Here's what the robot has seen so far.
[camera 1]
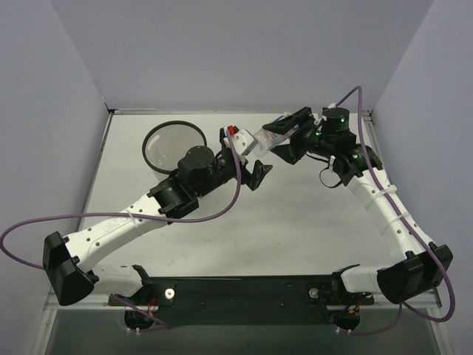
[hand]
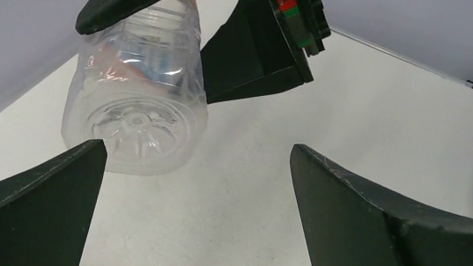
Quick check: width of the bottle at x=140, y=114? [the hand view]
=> Measured across, the bottle at x=140, y=114 comes to 5.5 centimetres.
